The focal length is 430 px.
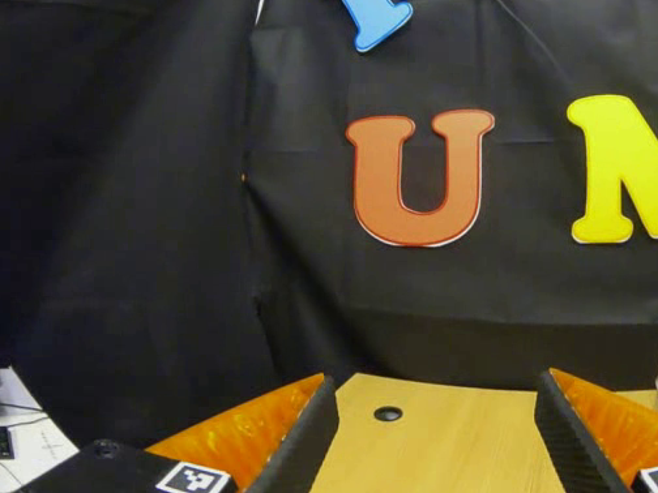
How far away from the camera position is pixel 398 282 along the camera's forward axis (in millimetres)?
840

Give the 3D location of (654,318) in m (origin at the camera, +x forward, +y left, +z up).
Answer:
(0.582, -0.577, -0.173)

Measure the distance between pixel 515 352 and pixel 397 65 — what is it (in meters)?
0.696

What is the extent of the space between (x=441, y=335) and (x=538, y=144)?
469 millimetres

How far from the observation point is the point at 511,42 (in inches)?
25.09

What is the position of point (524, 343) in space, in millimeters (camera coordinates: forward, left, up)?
(717, -360, -222)

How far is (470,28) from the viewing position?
0.666 meters

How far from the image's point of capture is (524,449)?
0.534m

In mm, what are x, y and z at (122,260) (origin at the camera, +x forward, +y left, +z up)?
(751, 412, -40)

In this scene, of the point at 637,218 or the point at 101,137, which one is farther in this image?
the point at 101,137

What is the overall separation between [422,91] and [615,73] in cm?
37.6

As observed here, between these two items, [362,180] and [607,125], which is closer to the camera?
[607,125]

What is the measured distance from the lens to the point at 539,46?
0.604 meters

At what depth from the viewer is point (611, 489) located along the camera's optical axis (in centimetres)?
5.9

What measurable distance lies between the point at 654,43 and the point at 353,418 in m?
0.962

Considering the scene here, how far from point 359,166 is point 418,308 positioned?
1.151 ft

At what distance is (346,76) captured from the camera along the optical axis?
0.826 metres

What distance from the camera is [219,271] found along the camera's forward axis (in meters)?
0.903

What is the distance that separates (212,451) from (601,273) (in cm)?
73.7

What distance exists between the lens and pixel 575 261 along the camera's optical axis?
0.650 metres

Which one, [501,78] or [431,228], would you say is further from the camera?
[431,228]
